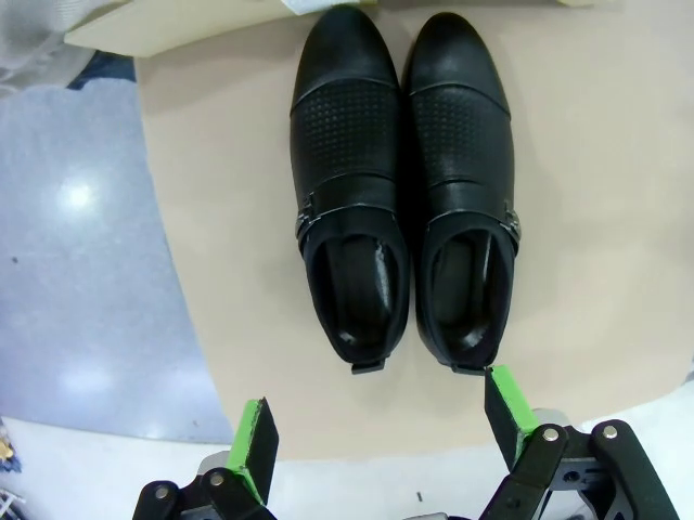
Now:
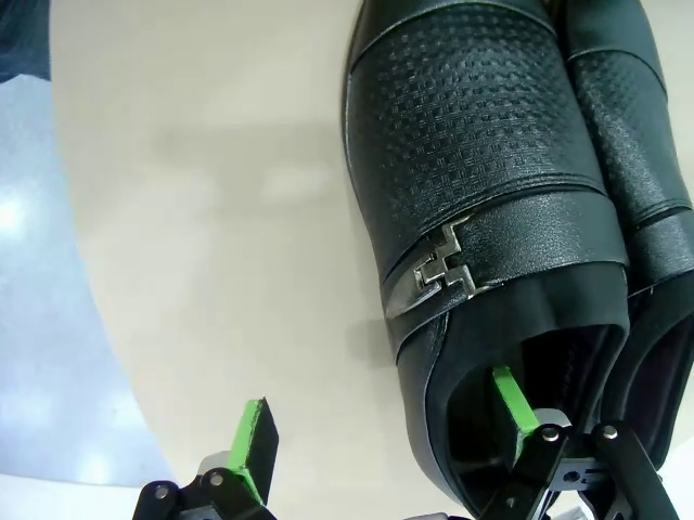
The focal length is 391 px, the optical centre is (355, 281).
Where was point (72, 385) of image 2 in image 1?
[136, 343]
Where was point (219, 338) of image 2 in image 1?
[230, 259]
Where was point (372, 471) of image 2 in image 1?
[321, 358]
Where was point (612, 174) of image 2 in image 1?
[420, 164]
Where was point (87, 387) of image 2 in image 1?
[149, 345]
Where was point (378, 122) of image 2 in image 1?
[295, 148]
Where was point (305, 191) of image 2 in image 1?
[273, 181]
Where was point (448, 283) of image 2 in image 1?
[305, 219]
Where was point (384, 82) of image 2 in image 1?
[296, 128]
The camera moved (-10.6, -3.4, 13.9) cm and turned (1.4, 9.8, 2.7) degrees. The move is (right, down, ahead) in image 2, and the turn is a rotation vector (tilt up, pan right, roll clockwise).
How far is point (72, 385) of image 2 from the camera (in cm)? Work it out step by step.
Match in image 1: (136, 343)
Lens distortion: too large to triangulate
Estimated depth ≈ 110.5 cm
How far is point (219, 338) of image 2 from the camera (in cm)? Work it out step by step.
Match in image 1: (230, 259)
Lens distortion: small
With the camera's turn undone = (230, 259) rotated by (-1.4, -9.8, -2.7) degrees = (151, 275)
Shift in x = 151 − 219 = -68 px
Pixels from centre = 151 − 355 = -204 px
Depth = (focal length × move right − pixels from centre × move ahead) / shift = (391 × (-10.6) − (-204) × 13.9) / (-68) = (-4144.6 − (-2835.6)) / (-68) = -1309 / (-68) = 19.2 cm
